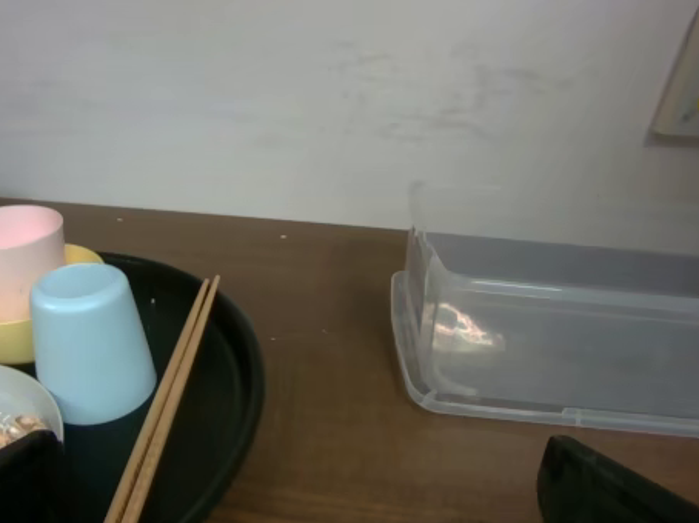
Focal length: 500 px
**Which side of the image, left or right, is nearer to the blue cup? Answer in JSON.**
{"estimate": "left"}

**Hooking the blue cup and towing it leftward across the picture would take it which way, away from the centre or toward the centre? Answer in JSON.**
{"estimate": "away from the centre"}

